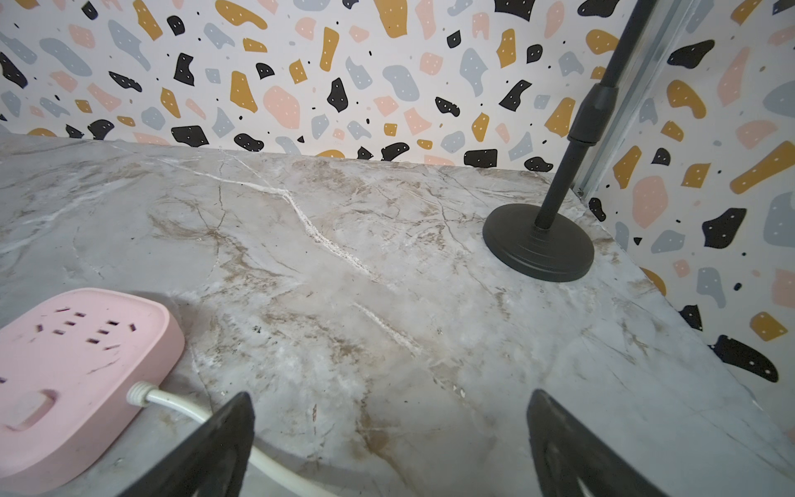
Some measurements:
the pink power strip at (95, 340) forward distance from tips along the tool axis: 65 millimeters
side offset from the gripper to the pink power strip: left by 183 millimeters
